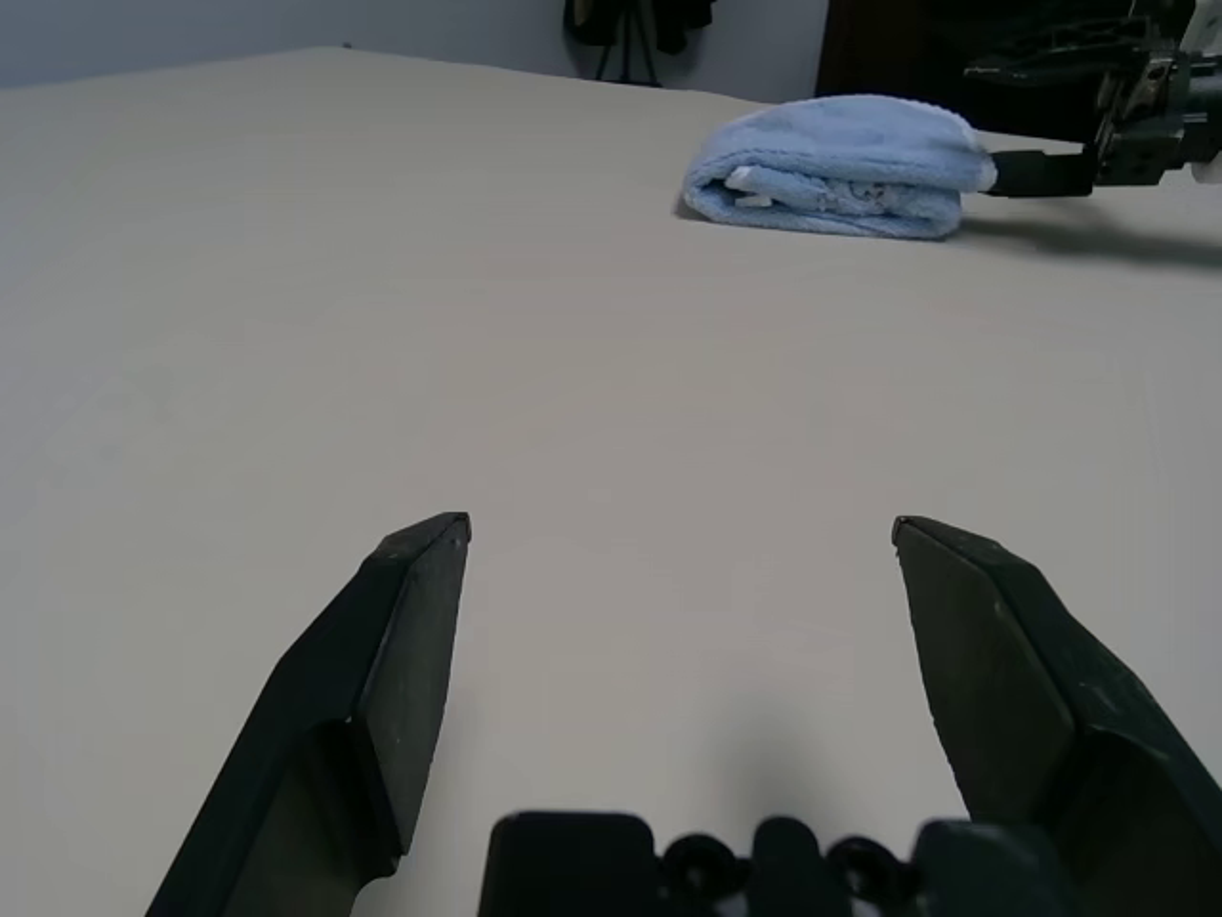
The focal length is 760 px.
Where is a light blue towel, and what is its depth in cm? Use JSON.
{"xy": [837, 163], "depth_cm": 43.2}
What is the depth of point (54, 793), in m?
0.166
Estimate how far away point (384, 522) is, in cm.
23.8
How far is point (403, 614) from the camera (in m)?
0.088
